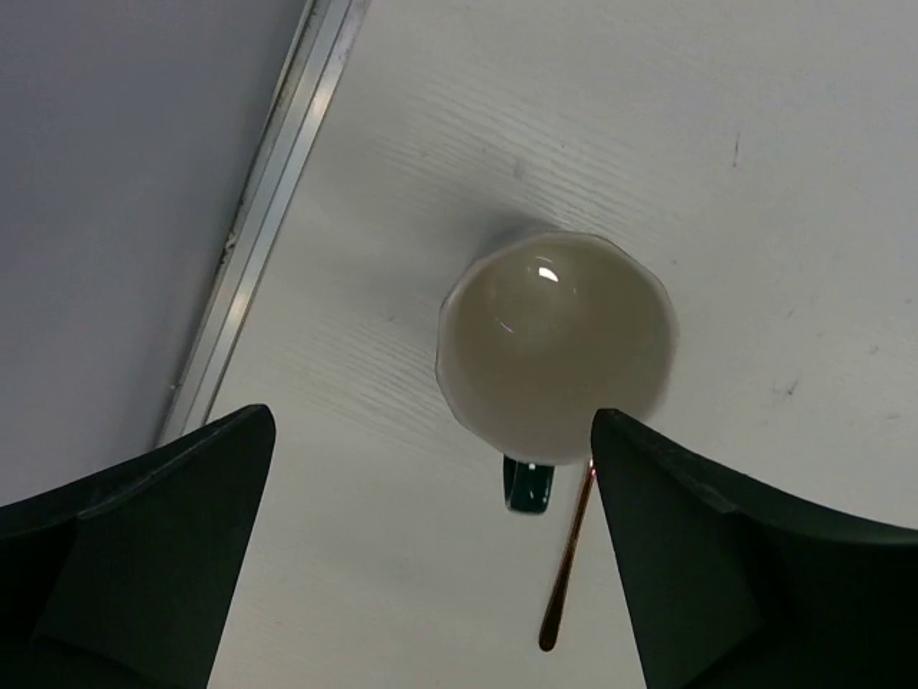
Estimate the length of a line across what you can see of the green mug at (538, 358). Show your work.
Actual size ≈ 8.2 cm
Endpoints: (465, 427), (640, 265)
Apparent size = √((640 - 465)² + (427 - 265)²) = 238 px
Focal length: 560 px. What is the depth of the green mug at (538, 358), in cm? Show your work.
Distance = focal length × actual size / apparent size = 560 × 8.2 / 238 = 19.3 cm
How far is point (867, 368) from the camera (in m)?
0.300
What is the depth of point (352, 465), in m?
0.331
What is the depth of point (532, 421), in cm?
20.3
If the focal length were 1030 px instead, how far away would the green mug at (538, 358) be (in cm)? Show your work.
Distance = focal length × actual size / apparent size = 1030 × 8.2 / 238 = 35.5 cm
